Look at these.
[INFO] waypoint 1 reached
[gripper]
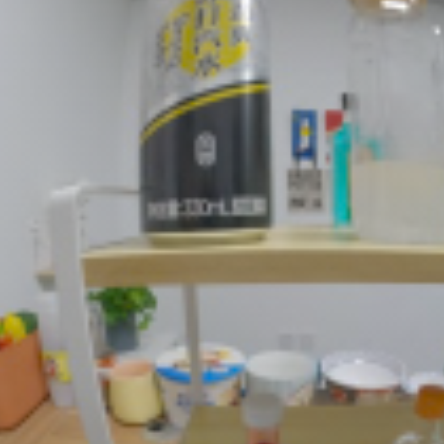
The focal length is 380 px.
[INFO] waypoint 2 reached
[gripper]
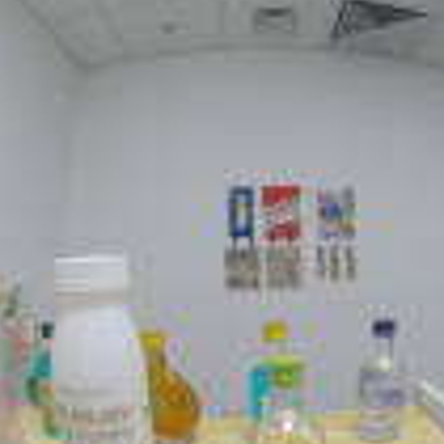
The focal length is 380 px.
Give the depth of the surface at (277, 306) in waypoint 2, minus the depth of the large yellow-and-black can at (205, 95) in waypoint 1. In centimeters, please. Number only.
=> 179
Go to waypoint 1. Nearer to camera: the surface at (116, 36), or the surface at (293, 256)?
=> surface at (293, 256)
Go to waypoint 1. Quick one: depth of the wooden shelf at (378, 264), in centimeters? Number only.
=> 11
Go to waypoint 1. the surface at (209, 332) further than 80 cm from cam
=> Yes.
